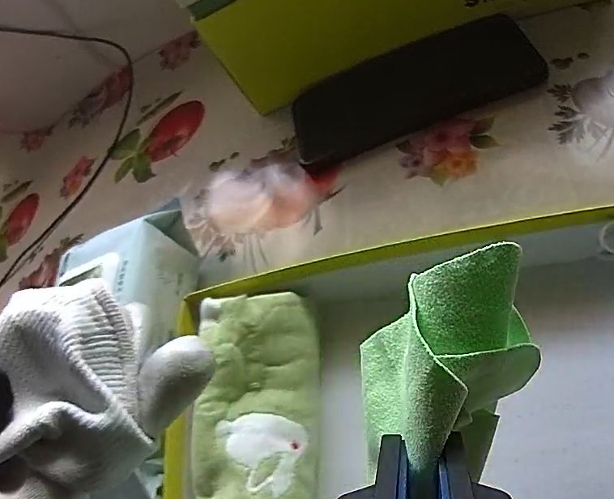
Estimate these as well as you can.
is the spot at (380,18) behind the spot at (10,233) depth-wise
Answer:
No.
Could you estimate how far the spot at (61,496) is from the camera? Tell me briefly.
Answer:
Roughly 12.0 centimeters.
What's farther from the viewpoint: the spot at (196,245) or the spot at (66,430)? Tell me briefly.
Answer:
The spot at (196,245), by depth.
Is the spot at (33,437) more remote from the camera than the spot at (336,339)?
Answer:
No.
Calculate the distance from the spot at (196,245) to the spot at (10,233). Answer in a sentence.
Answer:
I'd say 34.3 centimeters.
